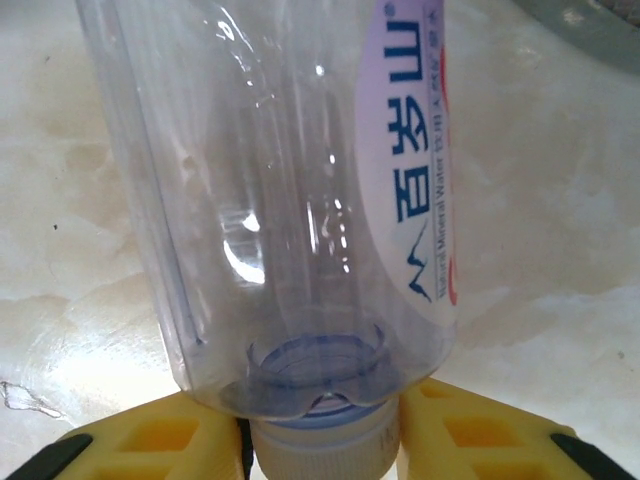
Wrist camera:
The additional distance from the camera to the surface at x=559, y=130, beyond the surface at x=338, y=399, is 4 cm.
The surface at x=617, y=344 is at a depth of 12 cm.
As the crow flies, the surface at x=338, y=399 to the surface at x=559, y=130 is 9 cm.
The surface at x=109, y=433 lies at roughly 6 cm from the camera.
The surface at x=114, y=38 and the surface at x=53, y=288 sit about 6 cm from each other.
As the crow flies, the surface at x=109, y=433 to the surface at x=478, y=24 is 12 cm.
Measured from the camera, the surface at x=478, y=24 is 10 cm away.
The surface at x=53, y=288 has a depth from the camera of 10 cm.
